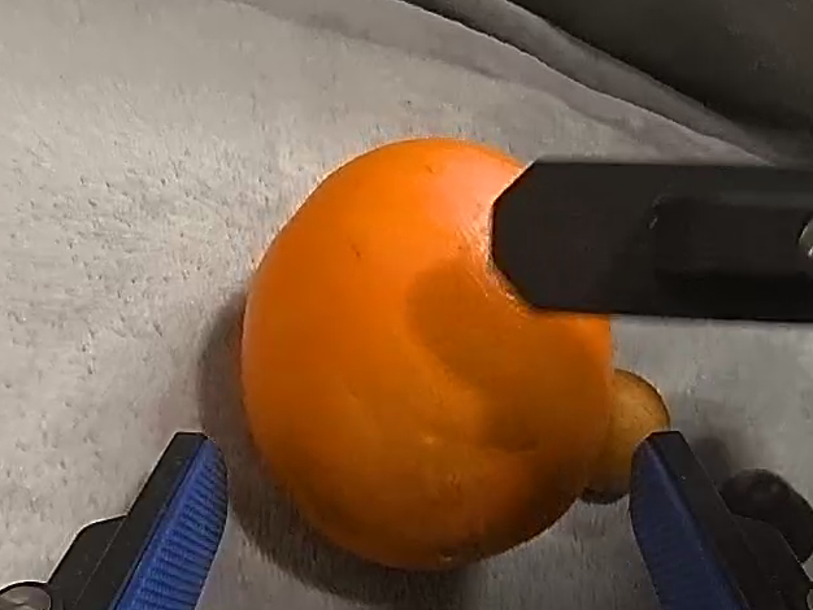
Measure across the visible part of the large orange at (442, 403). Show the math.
True size ≈ 6.4 cm
Edges: (319, 186), (521, 542)
Apparent size = √((521 - 319)² + (542 - 186)²) = 409 px
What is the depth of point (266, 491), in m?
0.136
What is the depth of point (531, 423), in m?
0.110
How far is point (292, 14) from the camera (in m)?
0.222
